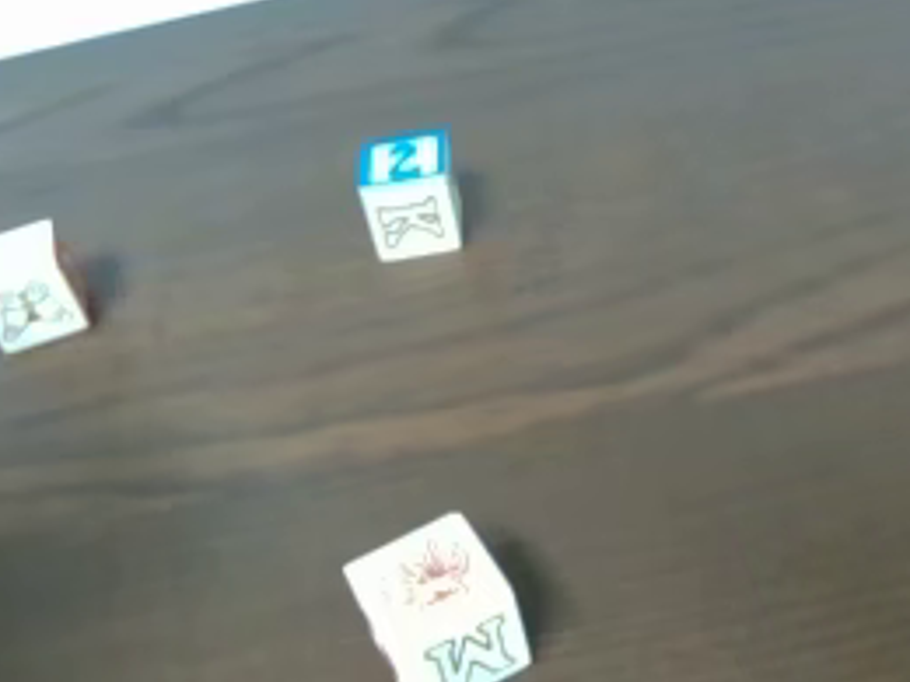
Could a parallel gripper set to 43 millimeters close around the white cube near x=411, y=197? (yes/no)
yes
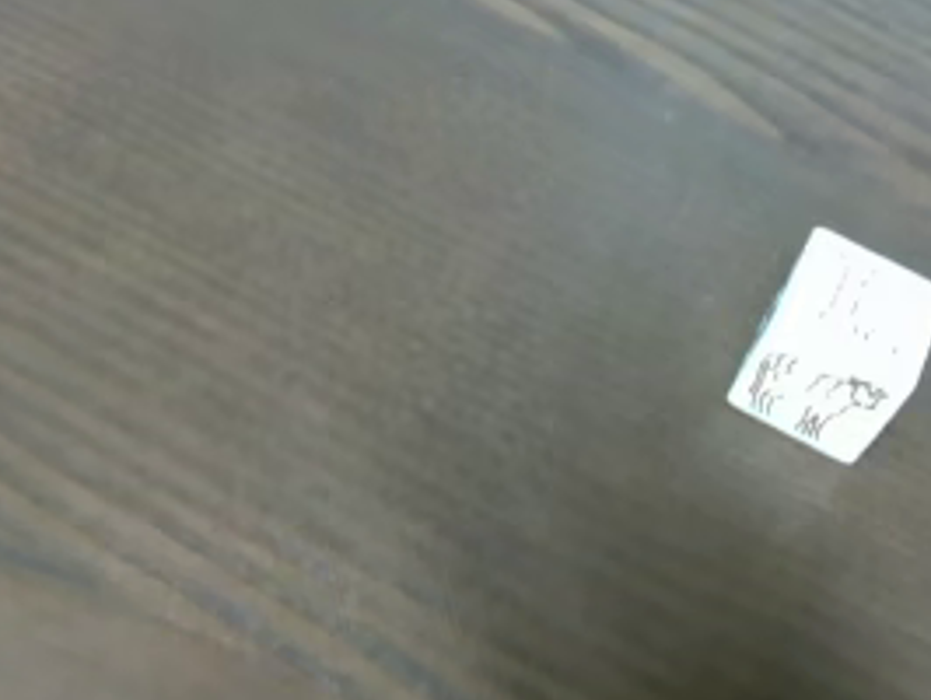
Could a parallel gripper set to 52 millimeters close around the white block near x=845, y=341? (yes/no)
yes
